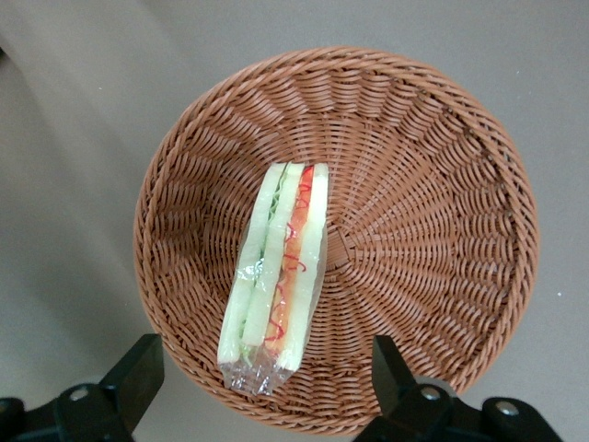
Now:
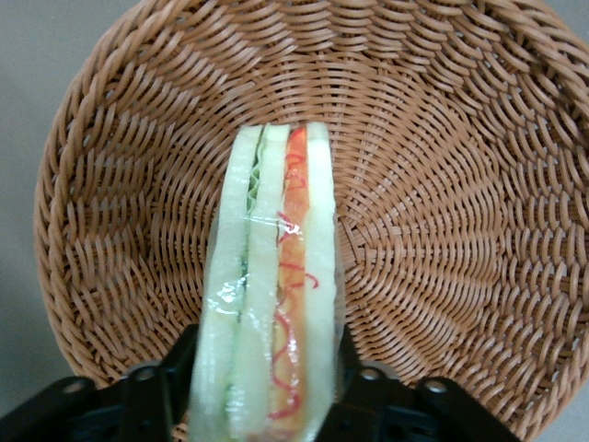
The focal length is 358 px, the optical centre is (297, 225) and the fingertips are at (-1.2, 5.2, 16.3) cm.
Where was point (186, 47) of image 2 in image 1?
[235, 114]
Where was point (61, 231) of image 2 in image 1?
[151, 234]
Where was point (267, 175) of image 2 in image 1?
[284, 198]
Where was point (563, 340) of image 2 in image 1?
[492, 316]
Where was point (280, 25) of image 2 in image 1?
[297, 98]
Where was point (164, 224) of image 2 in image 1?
[213, 230]
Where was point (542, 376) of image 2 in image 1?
[478, 341]
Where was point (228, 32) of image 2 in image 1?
[263, 104]
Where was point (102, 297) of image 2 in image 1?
[172, 280]
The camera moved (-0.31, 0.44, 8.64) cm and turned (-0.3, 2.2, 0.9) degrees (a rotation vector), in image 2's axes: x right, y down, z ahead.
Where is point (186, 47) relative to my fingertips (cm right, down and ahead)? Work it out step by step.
In image 1: (235, 114)
Lens distortion: small
Corrected for the turn = (235, 114) rotated by (0.3, -2.2, -0.9) degrees = (219, 112)
Disparity in y = 112 - 47 = 65 px
Pixels from centre = 112 - 225 = -113 px
Depth = (focal length × move down - pixels from centre × move ahead) / disparity = (358 × 0.44 - (-113) × 8.64) / 65 = (157.52 - (-976.32)) / 65 = 1133.84 / 65 = 17.4 cm
Right of the camera = (x - centre x) × depth / focal length = (186 - 297) × 17.4 / 358 = -5.4 cm
Down from the camera = (y - centre y) × depth / focal length = (47 - 225) × 17.4 / 358 = -8.7 cm
From the fingertips = (right, down, depth) - fingertips = (-5.4, -8.7, 17.4) - (-1.2, 5.2, 16.3) = (-4.2, -13.9, 1.1) cm
Between the fingers? no
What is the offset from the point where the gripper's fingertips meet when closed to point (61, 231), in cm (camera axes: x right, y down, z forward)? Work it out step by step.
In image 1: (151, 234)
Lens distortion: small
Corrected for the turn = (151, 234) rotated by (0.3, -2.2, -0.9) degrees = (135, 235)
Disparity in x = 135 - 61 = 74 px
Pixels from centre = 135 - 297 = -162 px
Depth = (focal length × move right - pixels from centre × move ahead) / disparity = (358 × (-0.31) - (-162) × 8.64) / 74 = (-110.98 - (-1399.68)) / 74 = 1288.7 / 74 = 17.4 cm
Right of the camera = (x - centre x) × depth / focal length = (61 - 297) × 17.4 / 358 = -11.5 cm
Down from the camera = (y - centre y) × depth / focal length = (231 - 225) × 17.4 / 358 = 0.3 cm
From the fingertips = (right, down, depth) - fingertips = (-11.5, 0.3, 17.4) - (-1.2, 5.2, 16.3) = (-10.3, -4.9, 1.1) cm
Between the fingers? no
